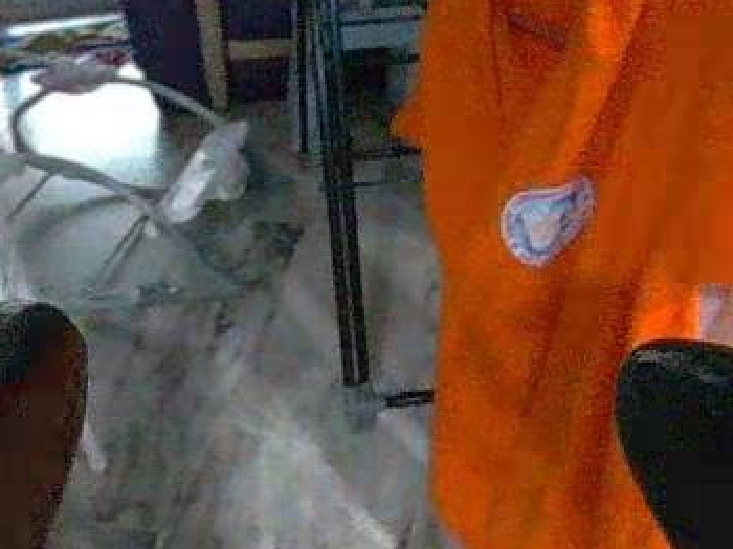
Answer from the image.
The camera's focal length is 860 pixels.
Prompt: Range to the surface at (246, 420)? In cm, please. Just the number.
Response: 116.9

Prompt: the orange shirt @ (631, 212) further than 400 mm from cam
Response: Yes

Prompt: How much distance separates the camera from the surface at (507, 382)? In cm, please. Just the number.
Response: 72.7

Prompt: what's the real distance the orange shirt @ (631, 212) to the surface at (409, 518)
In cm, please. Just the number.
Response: 58.4

